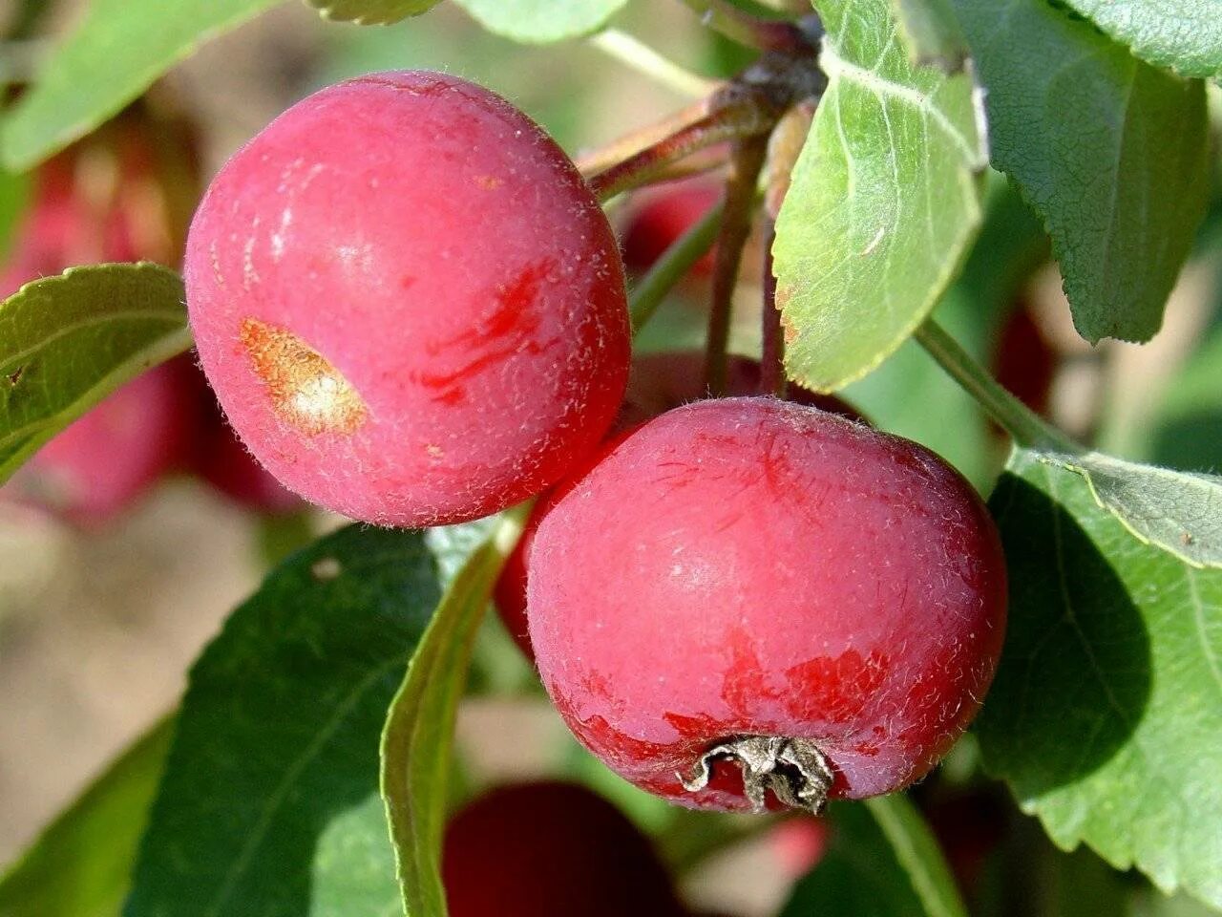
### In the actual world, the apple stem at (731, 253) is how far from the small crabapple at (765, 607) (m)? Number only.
0.033

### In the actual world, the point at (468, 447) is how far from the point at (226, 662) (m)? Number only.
0.052

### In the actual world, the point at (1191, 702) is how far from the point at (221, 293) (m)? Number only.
0.074

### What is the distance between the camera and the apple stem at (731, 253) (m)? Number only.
0.164

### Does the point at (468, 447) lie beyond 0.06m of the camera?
Yes

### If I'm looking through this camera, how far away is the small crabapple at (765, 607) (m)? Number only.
0.141

